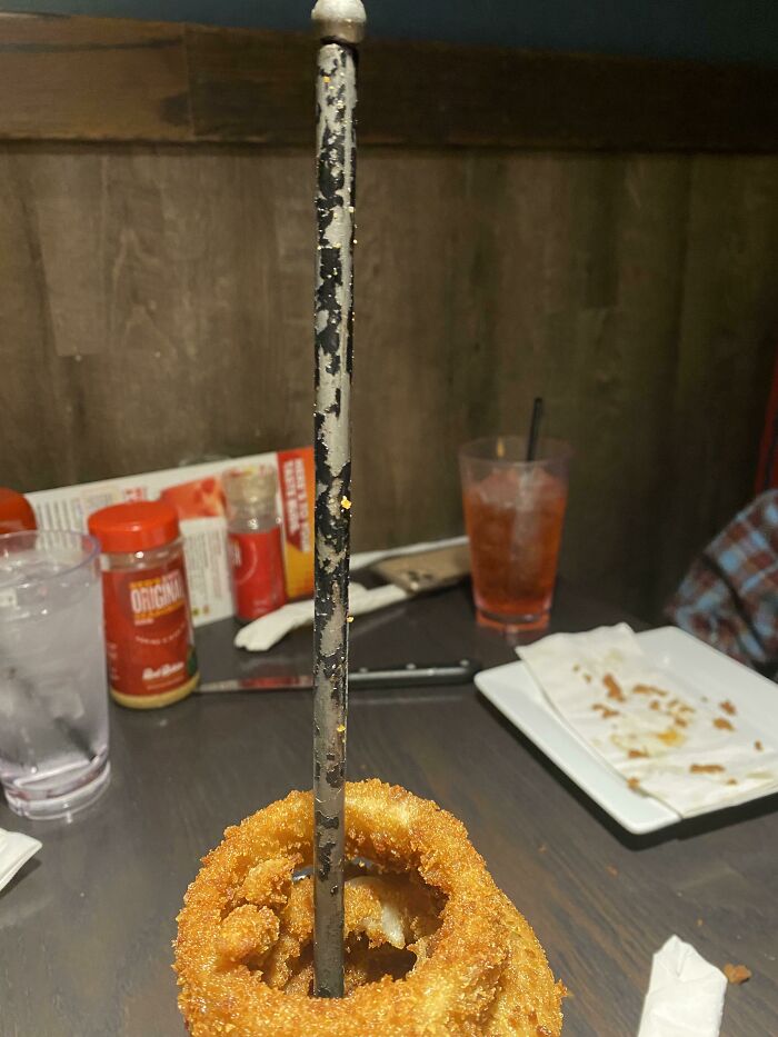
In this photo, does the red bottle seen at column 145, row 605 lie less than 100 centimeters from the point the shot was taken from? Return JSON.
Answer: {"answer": true}
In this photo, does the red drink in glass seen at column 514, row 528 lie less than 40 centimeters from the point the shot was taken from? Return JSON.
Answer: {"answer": false}
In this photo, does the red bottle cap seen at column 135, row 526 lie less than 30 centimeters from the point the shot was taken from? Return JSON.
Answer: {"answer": false}
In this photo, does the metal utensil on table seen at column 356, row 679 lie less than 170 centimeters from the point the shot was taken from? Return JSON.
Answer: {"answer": true}
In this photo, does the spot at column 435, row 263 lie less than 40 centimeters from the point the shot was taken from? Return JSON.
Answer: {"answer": false}
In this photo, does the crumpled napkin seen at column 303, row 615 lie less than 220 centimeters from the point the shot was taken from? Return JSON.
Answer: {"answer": true}
